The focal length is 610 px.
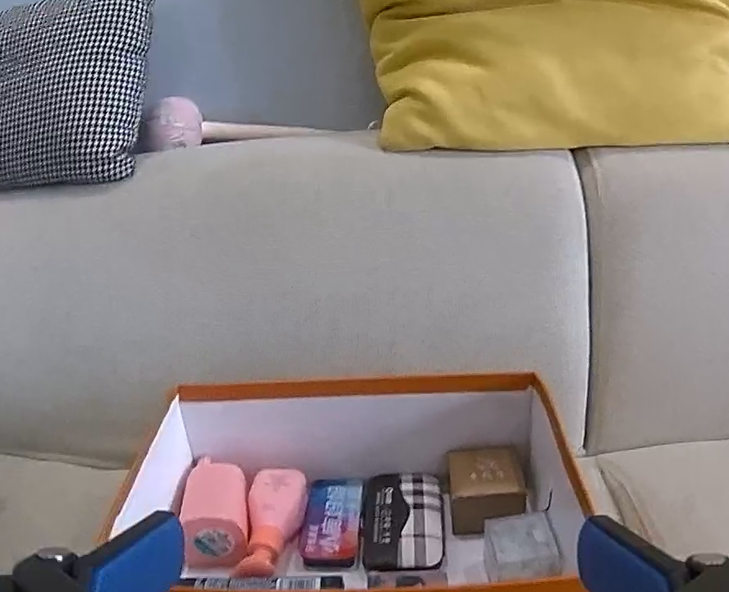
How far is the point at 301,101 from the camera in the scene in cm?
71.7

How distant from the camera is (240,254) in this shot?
581 millimetres

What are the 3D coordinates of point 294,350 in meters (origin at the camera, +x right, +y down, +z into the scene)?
(-0.066, 0.050, 0.577)

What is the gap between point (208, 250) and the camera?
1.917 feet

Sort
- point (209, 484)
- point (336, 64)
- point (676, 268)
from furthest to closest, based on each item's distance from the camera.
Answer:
point (336, 64) > point (676, 268) > point (209, 484)

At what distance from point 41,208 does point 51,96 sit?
124 mm

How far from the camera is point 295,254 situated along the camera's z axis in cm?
57.7

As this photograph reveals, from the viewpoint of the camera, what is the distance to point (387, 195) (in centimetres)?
57.4

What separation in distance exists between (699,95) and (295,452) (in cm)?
54.7

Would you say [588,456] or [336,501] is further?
[588,456]

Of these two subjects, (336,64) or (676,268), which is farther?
(336,64)

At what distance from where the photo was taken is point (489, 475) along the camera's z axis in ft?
1.48

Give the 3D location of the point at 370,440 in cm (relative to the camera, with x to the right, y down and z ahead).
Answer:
(0.5, 11.6, 48.6)

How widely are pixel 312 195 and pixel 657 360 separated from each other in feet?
1.22

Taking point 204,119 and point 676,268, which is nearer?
point 676,268

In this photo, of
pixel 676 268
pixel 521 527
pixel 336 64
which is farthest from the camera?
pixel 336 64

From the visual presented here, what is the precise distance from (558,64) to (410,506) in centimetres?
43.8

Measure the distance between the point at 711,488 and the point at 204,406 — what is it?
451 millimetres

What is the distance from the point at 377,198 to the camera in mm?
575

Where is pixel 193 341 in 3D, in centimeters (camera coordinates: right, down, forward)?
(-16.7, 4.2, 58.5)

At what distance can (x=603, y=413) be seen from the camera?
0.57 m

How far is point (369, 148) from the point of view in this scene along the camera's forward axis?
60.3 cm

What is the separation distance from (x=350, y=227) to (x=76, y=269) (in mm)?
290
